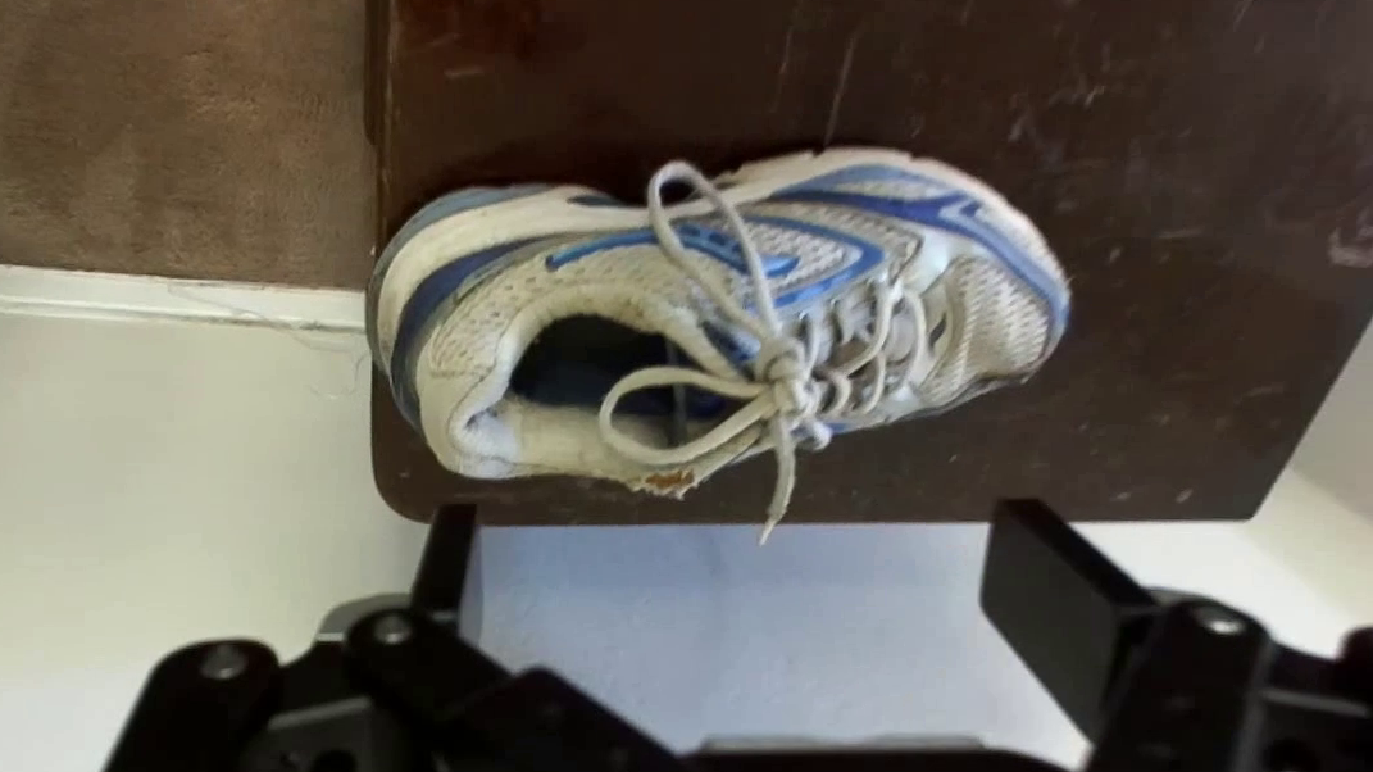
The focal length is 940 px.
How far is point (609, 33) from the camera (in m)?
0.328
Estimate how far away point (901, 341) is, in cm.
34.2
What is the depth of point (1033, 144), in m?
0.381
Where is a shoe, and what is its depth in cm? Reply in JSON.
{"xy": [559, 352], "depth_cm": 35.3}
